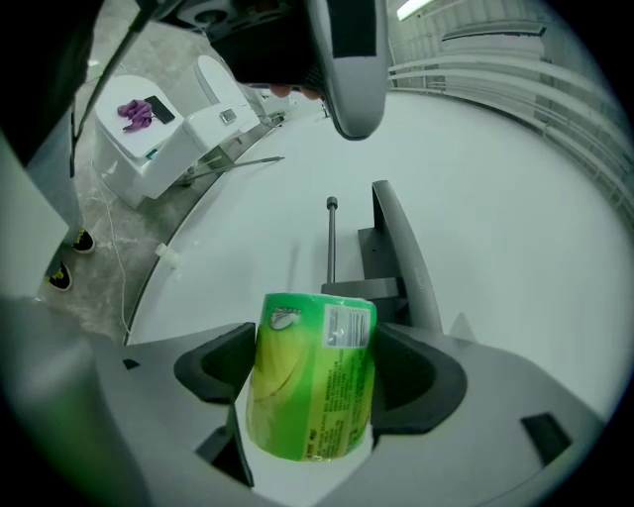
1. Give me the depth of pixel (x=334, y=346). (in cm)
From the viewpoint of this photo, pixel (x=334, y=346) is 6.4 cm away.
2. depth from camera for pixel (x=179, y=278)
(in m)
The depth of pixel (x=179, y=278) is 0.432 m.
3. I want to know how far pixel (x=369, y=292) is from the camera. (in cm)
The depth of pixel (x=369, y=292) is 11.7 cm.
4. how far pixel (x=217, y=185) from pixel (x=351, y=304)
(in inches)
The distance of pixel (x=217, y=185) from pixel (x=351, y=304) is about 53.5 in.
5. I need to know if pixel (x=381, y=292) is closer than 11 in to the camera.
yes
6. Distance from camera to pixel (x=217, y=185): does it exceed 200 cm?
no
